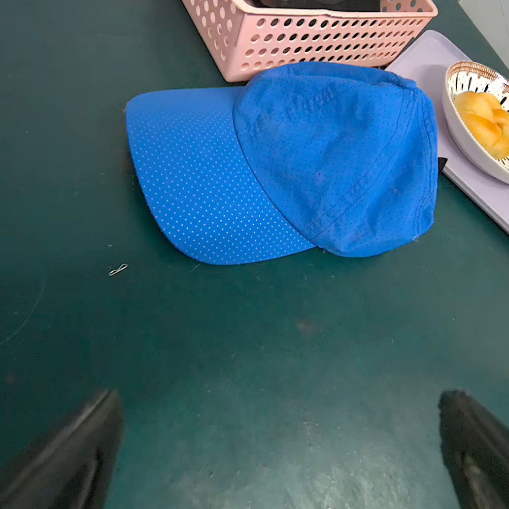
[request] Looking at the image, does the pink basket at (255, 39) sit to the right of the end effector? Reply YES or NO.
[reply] NO.
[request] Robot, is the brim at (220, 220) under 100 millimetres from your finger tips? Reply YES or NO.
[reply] NO.
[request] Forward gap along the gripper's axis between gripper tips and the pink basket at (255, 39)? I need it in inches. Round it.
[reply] Roughly 11 inches.
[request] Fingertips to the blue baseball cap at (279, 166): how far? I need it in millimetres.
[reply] Roughly 182 millimetres.
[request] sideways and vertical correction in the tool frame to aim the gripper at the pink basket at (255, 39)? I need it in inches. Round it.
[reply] Left: 1 inch, up: 4 inches.
